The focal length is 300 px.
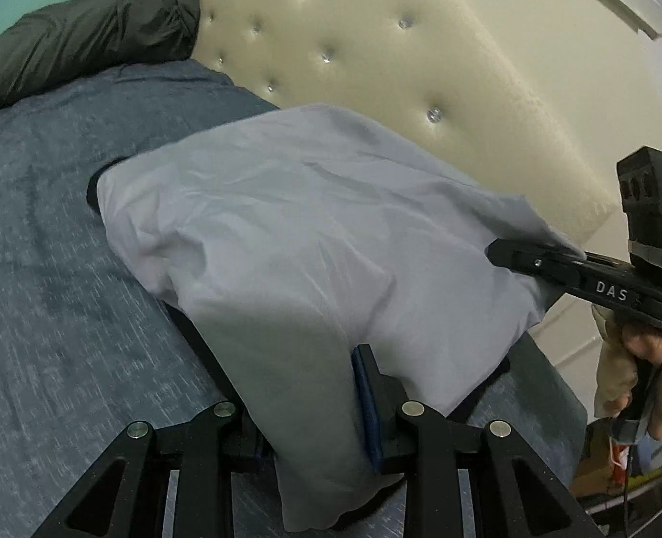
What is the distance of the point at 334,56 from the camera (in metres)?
0.336

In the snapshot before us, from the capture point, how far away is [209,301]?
100 mm

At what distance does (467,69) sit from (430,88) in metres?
0.053

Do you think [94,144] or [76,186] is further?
[94,144]

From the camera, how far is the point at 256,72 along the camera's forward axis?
438 mm

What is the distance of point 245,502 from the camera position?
0.130 meters

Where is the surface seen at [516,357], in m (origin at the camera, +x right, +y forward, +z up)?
(0.207, 0.268, -0.097)

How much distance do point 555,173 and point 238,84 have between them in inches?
21.86

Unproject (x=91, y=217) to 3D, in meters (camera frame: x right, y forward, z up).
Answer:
(-0.243, 0.223, 0.054)

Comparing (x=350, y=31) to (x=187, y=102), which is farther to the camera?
(x=187, y=102)

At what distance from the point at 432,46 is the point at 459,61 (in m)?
0.037

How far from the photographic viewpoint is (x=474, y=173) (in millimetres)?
290

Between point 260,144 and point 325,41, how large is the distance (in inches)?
11.19

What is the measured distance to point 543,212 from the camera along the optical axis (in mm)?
252

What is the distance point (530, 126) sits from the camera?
0.227 meters

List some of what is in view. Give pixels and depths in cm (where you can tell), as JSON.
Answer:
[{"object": "pale lavender garment", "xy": [315, 234]}, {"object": "bed", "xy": [28, 283]}, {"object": "cream tufted headboard", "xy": [363, 44], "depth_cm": 30.2}]

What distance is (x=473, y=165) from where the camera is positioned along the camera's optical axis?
288 mm

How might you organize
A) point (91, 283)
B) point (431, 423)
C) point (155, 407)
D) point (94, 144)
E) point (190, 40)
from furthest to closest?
point (190, 40)
point (94, 144)
point (91, 283)
point (155, 407)
point (431, 423)
